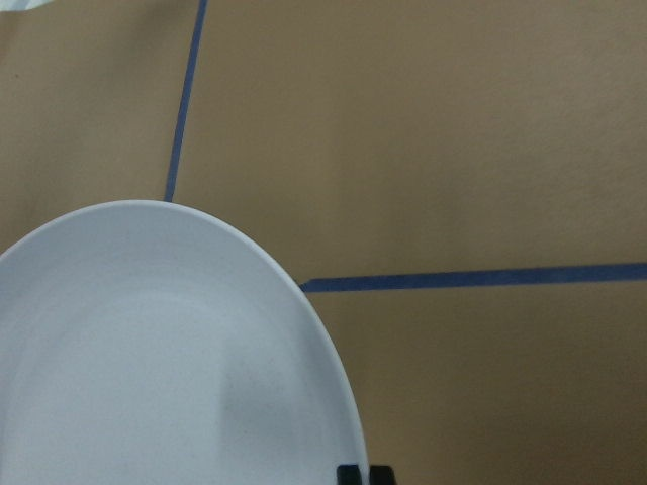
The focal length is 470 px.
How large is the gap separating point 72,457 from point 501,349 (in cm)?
22.3

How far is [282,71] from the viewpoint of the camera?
0.399 m

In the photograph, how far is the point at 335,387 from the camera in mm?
171

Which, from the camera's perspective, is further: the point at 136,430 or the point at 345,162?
the point at 345,162

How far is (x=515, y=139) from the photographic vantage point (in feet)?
1.001

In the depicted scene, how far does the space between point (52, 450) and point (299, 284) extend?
0.171 metres

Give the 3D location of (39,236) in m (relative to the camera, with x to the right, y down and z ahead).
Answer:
(-0.118, -0.002, 0.193)

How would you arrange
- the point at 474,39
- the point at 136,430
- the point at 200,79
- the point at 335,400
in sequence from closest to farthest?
1. the point at 335,400
2. the point at 136,430
3. the point at 474,39
4. the point at 200,79

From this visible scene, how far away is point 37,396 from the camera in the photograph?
20.9cm

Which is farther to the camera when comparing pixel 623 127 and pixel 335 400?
pixel 623 127

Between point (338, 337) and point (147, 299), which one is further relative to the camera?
point (338, 337)

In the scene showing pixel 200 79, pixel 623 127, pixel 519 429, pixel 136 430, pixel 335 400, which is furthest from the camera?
pixel 200 79

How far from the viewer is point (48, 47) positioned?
541 millimetres

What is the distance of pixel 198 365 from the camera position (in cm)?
19.3

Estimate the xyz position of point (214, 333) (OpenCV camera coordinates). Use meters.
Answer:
(-0.045, 0.038, 0.193)

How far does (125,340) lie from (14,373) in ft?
0.184

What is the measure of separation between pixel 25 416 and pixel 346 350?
0.573 feet

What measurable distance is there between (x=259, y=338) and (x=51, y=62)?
0.508 m

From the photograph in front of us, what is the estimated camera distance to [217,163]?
15.37 inches

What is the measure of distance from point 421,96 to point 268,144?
125 millimetres

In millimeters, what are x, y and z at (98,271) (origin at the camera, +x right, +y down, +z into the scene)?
(-98, 13, 203)

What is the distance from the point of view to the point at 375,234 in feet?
1.049

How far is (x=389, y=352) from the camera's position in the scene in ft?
0.957
